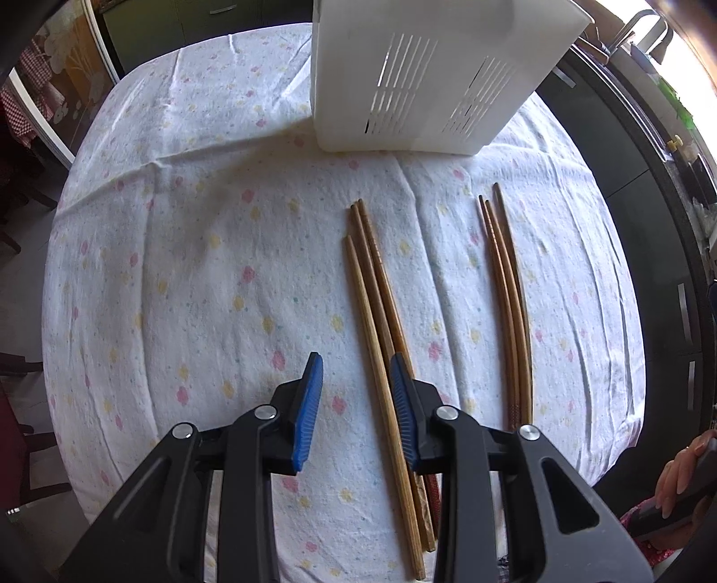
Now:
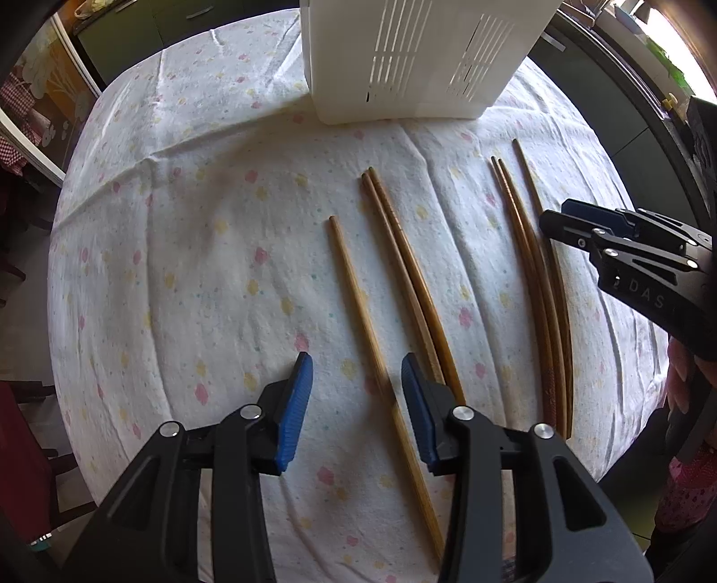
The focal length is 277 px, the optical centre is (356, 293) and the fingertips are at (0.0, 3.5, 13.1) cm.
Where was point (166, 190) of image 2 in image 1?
[167, 197]
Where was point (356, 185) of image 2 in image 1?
[345, 216]
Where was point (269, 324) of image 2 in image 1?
[250, 339]
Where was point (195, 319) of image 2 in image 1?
[182, 326]
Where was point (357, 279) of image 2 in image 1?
[335, 305]
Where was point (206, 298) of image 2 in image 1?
[195, 308]
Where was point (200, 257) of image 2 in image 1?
[192, 268]
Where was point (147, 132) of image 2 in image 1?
[155, 135]
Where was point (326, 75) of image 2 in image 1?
[329, 104]
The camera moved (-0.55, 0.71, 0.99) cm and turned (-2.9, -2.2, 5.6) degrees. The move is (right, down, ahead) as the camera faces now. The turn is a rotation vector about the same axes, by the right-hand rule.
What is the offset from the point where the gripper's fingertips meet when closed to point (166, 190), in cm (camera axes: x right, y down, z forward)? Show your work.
Same point in image 1: (167, 197)
Lens distortion: too large to triangulate
Depth ≈ 13.7 cm
Right of the camera ≈ -12.1 cm
Down from the camera ≈ -6.6 cm
From the fingertips = (right, down, depth) - fingertips = (-12.1, -6.6, 13.7) - (0.0, 3.5, 13.1) = (-12.1, -10.1, 0.6) cm
If I closed now, would that point be between the fingertips? no
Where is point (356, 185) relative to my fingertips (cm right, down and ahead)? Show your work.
Same point in image 1: (345, 216)
Lens distortion: too large to triangulate
Depth ≈ 14.7 cm
Right of the camera ≈ 0.0 cm
Down from the camera ≈ -6.1 cm
From the fingertips = (right, down, depth) - fingertips = (0.0, -6.1, 14.7) - (0.0, 3.5, 13.1) = (0.0, -9.6, 1.6) cm
If I closed now, would that point be between the fingertips? no
